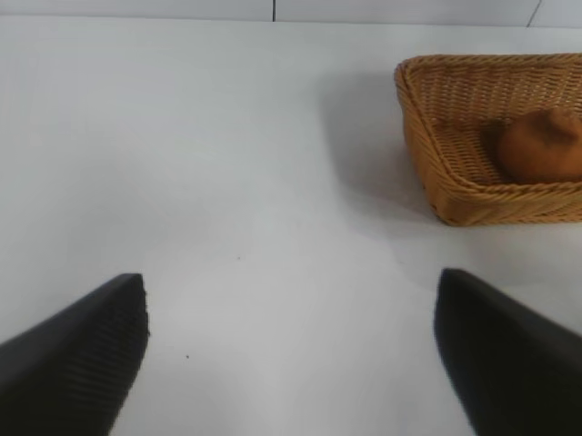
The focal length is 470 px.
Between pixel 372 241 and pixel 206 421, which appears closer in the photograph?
pixel 206 421

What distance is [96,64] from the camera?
59.0cm

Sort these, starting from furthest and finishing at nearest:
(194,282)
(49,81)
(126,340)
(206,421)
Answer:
(49,81), (194,282), (206,421), (126,340)

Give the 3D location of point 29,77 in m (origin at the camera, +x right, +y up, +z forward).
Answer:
(-0.319, 0.153, 0.566)

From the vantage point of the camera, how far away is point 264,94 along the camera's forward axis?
0.580 m

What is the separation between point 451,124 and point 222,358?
36.3cm

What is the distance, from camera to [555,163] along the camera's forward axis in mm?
457

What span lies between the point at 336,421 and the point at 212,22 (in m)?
0.553

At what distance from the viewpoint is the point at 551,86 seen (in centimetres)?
52.6

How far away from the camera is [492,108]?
538mm

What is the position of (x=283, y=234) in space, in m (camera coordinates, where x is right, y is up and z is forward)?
(-0.013, -0.028, 0.448)

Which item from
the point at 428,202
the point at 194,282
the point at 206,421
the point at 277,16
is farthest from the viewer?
the point at 277,16

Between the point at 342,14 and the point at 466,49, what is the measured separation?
0.611ft

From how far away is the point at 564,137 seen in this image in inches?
17.62

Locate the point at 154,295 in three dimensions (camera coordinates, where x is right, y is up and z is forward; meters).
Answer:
(-0.120, -0.076, 0.397)

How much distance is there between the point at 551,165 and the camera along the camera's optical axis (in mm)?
459

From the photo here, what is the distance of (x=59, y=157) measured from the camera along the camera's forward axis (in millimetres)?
489

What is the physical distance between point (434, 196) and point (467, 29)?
15.77 inches

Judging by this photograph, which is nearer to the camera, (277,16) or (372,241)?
(372,241)

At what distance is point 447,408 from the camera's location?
35.7 cm

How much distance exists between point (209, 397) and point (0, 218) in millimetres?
261

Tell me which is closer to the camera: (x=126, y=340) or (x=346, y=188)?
(x=126, y=340)

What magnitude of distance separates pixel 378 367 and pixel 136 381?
0.606 feet
